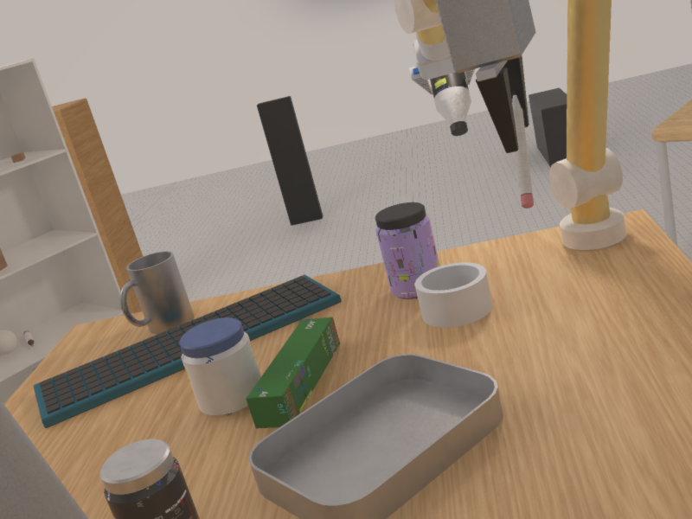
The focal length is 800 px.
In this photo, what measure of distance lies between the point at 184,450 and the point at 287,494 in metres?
0.207

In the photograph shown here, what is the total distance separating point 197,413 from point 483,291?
1.257 feet

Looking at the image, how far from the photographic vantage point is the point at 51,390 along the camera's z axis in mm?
1084

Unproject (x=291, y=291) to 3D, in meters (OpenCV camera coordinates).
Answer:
(-0.082, 0.048, 1.215)

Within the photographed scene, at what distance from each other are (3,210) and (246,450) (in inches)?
55.36

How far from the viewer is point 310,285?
3.975 feet

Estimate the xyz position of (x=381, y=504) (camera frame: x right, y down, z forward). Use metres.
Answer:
(0.031, 0.212, 0.688)

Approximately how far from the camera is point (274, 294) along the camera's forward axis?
3.983ft

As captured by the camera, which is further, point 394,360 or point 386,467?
point 394,360

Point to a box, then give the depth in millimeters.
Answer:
(293, 373), 903 millimeters

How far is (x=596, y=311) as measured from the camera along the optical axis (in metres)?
0.948

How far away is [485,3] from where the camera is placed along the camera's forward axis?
0.515 metres

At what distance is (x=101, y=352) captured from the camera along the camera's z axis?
121.4 centimetres

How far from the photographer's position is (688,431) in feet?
2.306

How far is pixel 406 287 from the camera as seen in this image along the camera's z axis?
3.617 feet

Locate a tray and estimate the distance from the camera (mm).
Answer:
(376,438), 807 mm

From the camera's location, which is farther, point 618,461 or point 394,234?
point 394,234

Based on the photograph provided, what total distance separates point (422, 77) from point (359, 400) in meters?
0.673

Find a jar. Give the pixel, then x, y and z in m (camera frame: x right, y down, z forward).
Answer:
(146, 483), at (-0.164, 0.185, 0.656)

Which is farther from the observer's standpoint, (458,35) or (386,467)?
(386,467)
